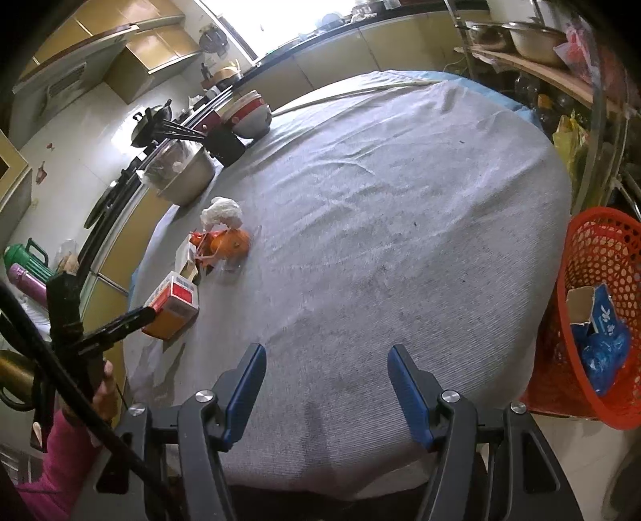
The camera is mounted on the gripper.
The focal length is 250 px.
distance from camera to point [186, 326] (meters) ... 0.28
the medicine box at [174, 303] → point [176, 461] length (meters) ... 0.19
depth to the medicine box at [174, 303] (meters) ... 0.25
